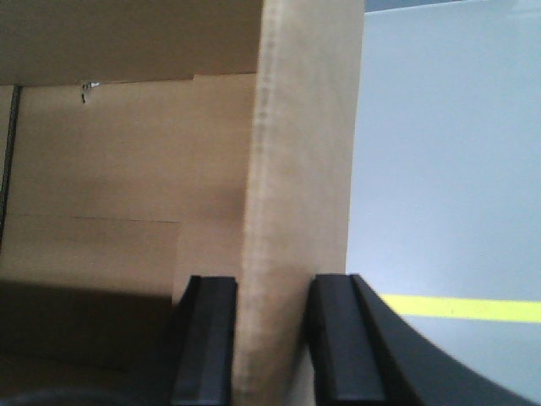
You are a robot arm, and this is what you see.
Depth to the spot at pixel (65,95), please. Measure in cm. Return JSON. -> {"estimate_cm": 40.4}
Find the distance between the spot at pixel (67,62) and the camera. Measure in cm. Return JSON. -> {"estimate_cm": 33.9}
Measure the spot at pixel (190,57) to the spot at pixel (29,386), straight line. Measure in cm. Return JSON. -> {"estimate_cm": 24.9}
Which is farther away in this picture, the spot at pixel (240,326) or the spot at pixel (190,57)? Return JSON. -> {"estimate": "spot at pixel (190,57)"}
